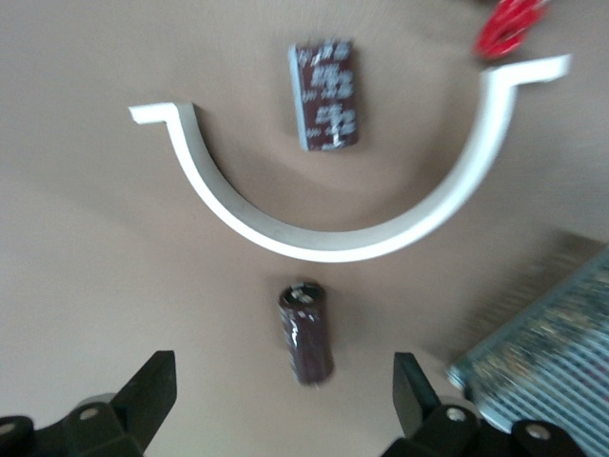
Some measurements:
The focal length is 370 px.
The real-world width of the dark brown cylindrical capacitor at pixel column 303, row 299 is close to 1.0 inches.
Measured along its longest side, the dark brown cylindrical capacitor at pixel column 303, row 299 is about 2.6 inches.
The dark brown cylindrical capacitor at pixel column 303, row 299 appears at a camera distance of 8.9 inches.
